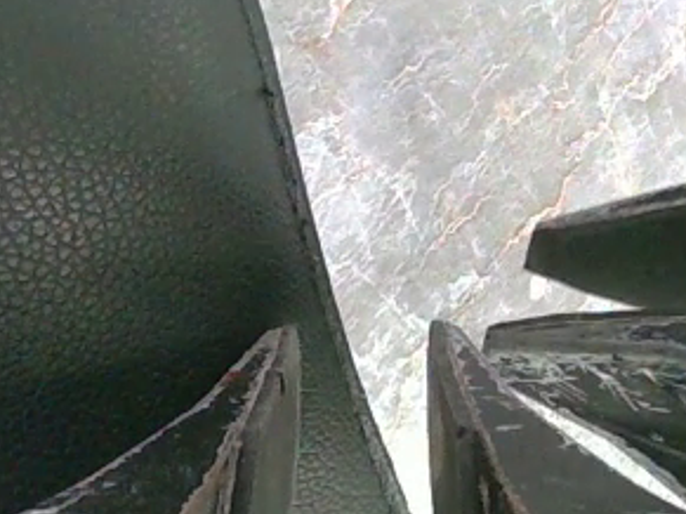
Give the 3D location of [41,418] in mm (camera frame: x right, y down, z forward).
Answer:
(-41, 22, 128)

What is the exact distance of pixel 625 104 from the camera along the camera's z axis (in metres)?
0.27

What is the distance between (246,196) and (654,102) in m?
0.17

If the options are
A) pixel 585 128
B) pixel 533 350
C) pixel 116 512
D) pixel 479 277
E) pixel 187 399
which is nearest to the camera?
pixel 116 512

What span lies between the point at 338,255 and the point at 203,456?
0.11 m

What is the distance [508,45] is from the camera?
23.2 centimetres

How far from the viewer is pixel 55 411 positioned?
0.426ft

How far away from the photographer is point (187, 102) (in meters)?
0.14

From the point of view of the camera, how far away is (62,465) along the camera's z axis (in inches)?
5.16

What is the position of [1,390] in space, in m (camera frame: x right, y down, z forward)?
(-0.045, 0.018, 0.124)

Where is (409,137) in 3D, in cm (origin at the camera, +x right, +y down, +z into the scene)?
(1.5, -2.7, 21.0)

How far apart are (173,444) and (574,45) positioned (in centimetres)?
19.0

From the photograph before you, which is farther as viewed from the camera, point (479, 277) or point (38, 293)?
point (479, 277)

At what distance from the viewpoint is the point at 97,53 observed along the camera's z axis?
133 millimetres

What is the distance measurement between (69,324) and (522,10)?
15.4cm

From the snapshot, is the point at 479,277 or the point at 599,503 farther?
the point at 479,277

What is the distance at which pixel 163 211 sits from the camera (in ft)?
0.46

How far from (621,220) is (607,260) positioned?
0.01 metres

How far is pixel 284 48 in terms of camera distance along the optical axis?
0.19 meters

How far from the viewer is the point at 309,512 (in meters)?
0.17

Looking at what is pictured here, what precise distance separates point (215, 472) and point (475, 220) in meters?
0.15

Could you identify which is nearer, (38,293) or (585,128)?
(38,293)

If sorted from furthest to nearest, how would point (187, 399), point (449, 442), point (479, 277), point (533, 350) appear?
1. point (479, 277)
2. point (533, 350)
3. point (187, 399)
4. point (449, 442)
